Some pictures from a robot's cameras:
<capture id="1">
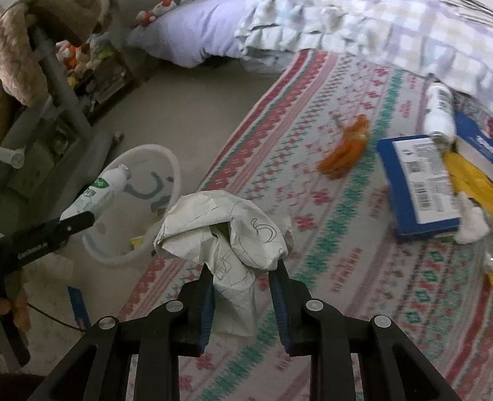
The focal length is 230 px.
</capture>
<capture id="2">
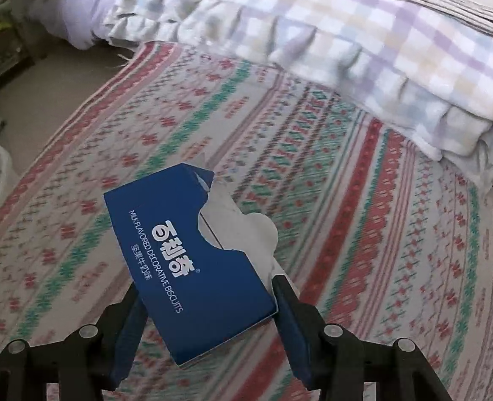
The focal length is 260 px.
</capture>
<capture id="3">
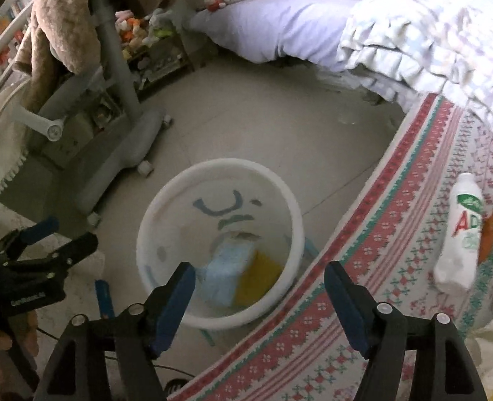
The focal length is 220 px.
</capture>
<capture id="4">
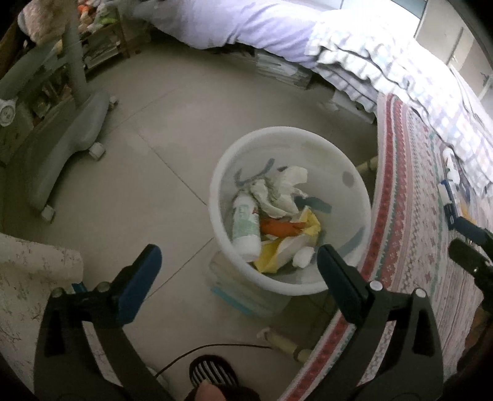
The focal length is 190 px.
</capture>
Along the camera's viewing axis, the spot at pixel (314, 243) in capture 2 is 183 mm out.
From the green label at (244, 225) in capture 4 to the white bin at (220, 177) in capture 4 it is 94 mm.
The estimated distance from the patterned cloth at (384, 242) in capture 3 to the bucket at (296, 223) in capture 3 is 80 mm.
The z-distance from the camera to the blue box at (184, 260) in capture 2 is 101 mm.
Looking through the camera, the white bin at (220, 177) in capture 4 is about 177 mm away.
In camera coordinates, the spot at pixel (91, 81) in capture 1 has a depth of 1166 mm.
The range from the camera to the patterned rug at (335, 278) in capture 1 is 150 mm.
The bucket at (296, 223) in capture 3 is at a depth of 195 mm.
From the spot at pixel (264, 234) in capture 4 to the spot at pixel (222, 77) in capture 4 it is 763 mm.
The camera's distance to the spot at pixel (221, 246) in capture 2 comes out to 108 mm.
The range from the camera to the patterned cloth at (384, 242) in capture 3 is 151 mm.
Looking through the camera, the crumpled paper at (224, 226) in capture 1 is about 109 mm away.
